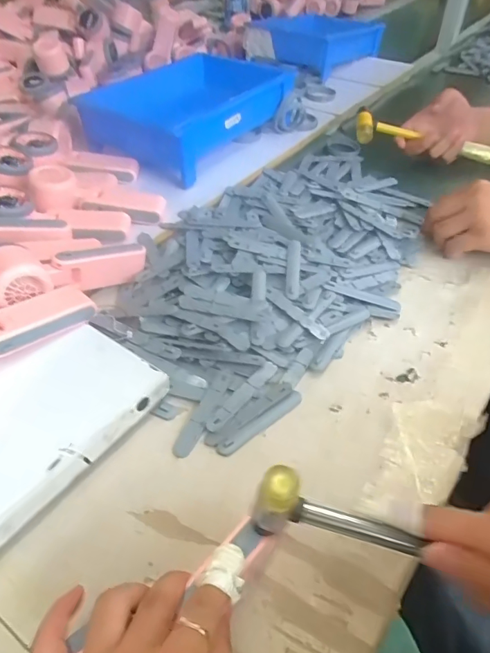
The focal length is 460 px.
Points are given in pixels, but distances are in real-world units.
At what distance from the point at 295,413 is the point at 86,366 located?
193 mm

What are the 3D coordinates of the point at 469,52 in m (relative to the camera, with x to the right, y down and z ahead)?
(0.546, -0.667, 1.132)

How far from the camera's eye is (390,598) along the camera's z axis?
313 mm

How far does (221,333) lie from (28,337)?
176mm

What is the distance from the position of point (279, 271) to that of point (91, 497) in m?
0.30

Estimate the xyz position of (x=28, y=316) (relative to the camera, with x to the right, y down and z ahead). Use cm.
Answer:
(-19.7, -0.9, 42.0)

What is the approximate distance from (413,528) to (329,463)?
117 mm

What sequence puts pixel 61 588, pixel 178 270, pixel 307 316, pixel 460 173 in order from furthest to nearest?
pixel 460 173
pixel 178 270
pixel 307 316
pixel 61 588

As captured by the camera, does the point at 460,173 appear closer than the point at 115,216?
No

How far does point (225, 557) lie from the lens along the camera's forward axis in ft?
0.92

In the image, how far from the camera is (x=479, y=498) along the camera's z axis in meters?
0.60

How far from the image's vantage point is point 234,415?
414 mm

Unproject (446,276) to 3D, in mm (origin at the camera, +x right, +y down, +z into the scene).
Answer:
(243, -60, 557)

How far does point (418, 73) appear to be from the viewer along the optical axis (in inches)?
41.36

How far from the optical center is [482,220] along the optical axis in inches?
21.13

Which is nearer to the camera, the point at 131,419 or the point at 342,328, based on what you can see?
the point at 131,419

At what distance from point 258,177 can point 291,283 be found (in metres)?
0.27

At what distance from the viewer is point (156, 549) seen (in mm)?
336

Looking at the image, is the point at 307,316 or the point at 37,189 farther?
the point at 37,189

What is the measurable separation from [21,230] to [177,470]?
31.5cm

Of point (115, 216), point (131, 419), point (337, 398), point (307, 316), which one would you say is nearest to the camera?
point (131, 419)

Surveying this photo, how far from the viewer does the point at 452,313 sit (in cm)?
51.2

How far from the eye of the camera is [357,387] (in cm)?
44.3
